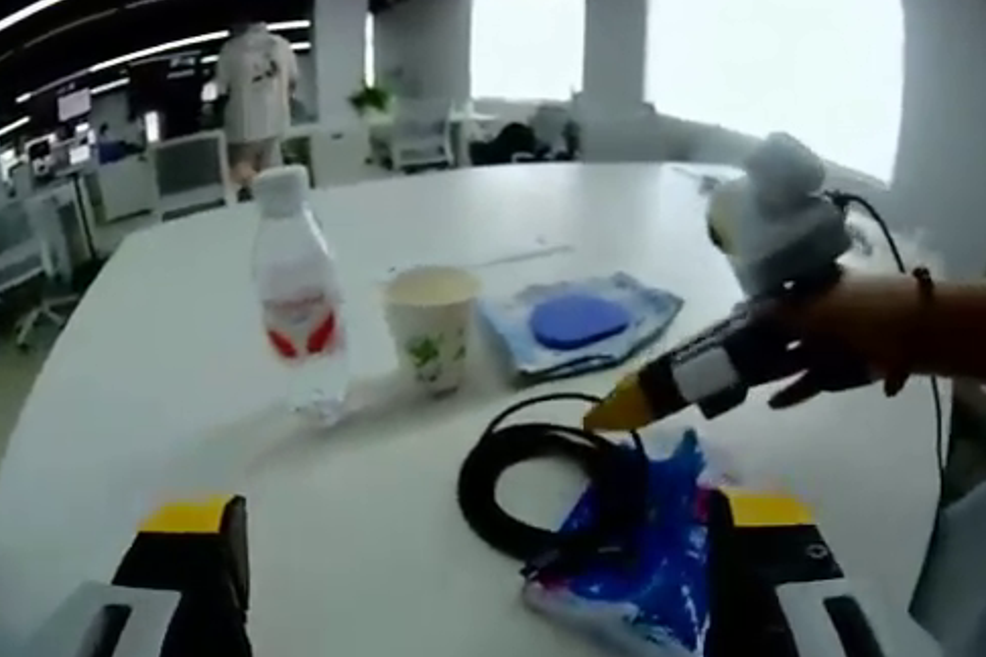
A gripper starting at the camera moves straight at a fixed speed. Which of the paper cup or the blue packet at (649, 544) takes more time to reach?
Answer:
the paper cup
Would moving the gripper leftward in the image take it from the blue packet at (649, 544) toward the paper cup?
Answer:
yes
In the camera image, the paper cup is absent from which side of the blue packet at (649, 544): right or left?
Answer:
right
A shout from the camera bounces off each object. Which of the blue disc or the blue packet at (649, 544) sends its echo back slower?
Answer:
the blue disc
